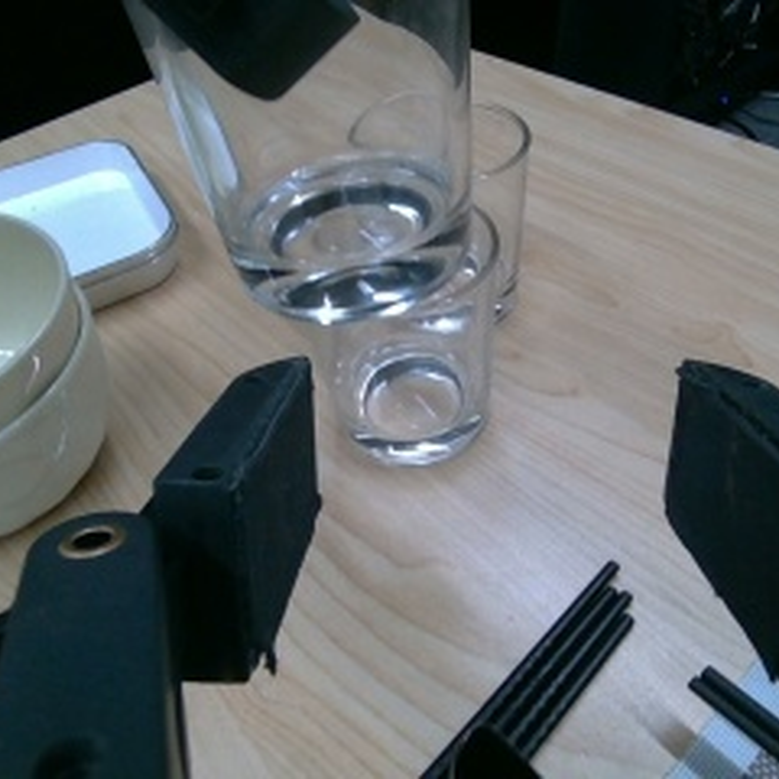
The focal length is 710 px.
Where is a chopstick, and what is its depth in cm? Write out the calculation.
Pixel: (527, 705)
Opposite edges: (518, 669), (567, 712)
Size in the image = √((567 − 518)² + (712 − 669)²) = 65 px
Actual size ≈ 1.9 cm
Distance from the camera = focal length × actual size ÷ size in the image = 710 × 1.9 ÷ 65 = 20.8 cm
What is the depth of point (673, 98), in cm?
158.0
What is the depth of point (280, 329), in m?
0.344
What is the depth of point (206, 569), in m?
0.072
